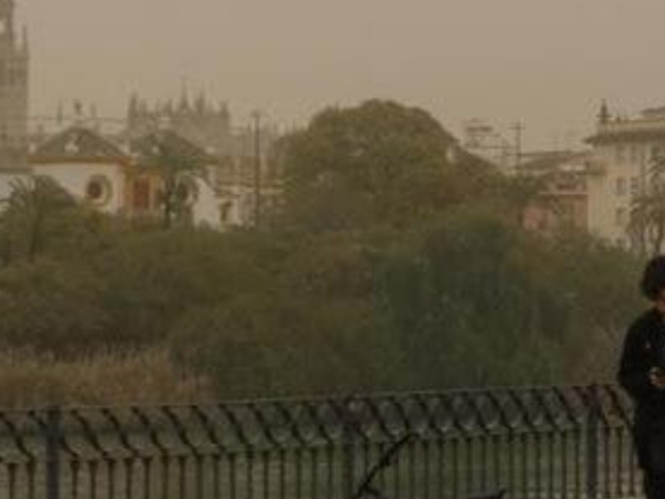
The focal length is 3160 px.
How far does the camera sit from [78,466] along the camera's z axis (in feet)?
41.4

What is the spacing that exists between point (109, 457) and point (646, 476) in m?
2.21

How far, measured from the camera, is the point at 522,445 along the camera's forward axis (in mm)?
14475

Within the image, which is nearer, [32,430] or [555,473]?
[32,430]

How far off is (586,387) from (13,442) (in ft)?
11.4

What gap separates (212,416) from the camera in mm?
12957

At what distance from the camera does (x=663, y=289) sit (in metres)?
12.7

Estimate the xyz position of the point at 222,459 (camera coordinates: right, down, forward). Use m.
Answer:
(-0.46, 0.88, 13.15)

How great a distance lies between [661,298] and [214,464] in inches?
78.0

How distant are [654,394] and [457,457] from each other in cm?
176

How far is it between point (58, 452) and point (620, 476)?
148 inches

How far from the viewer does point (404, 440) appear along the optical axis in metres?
13.2

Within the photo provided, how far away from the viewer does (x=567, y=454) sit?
14758 millimetres

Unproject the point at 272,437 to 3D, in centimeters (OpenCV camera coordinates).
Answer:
(-25, 79, 1329)

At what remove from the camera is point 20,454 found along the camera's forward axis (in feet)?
40.4

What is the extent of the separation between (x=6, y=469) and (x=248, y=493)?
1.38 metres

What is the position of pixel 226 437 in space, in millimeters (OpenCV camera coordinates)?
(-439, 784, 13130)

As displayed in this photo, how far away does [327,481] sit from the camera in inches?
536

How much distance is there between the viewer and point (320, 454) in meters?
13.5
